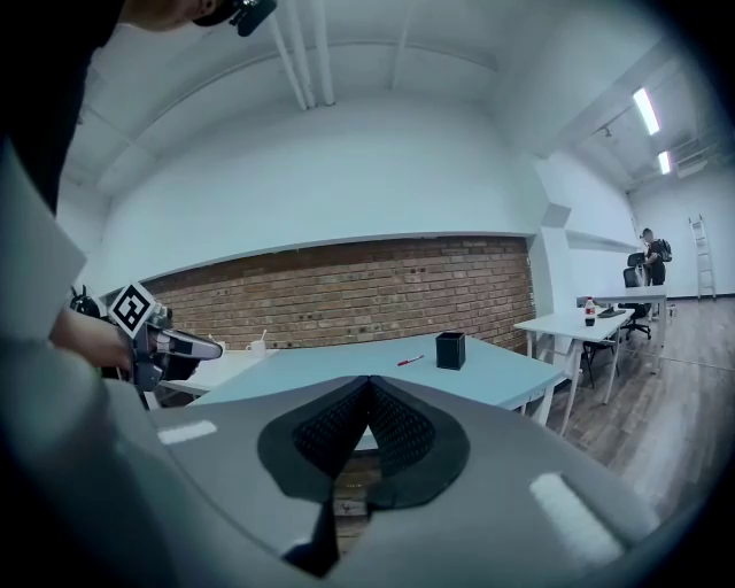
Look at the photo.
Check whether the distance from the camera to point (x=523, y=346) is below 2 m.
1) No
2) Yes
2
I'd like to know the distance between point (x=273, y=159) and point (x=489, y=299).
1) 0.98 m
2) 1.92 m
2
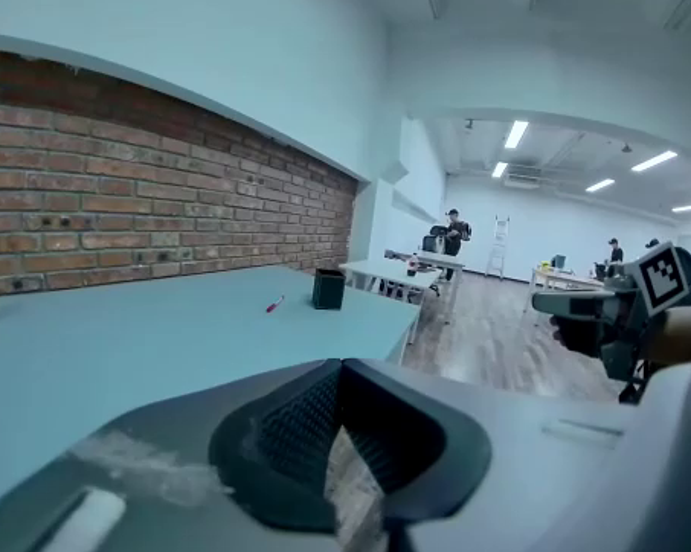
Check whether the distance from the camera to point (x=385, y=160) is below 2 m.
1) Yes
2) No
1
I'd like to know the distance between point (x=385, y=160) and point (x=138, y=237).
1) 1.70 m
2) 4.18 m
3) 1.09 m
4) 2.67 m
1
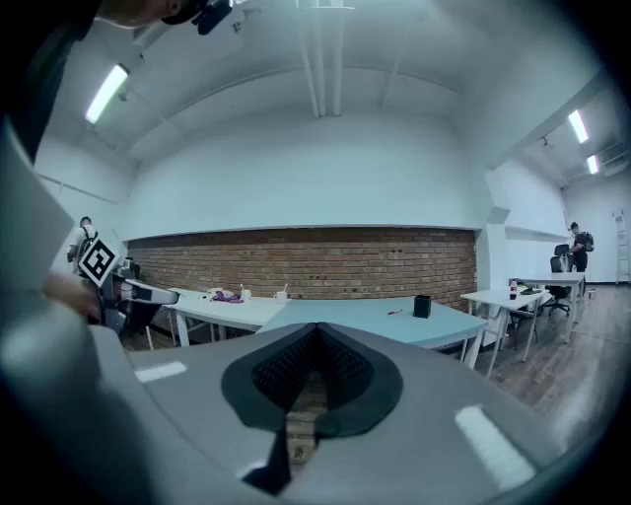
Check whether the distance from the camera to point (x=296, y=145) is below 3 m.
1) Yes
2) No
1
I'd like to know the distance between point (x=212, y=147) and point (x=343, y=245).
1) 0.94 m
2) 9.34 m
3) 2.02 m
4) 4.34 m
3
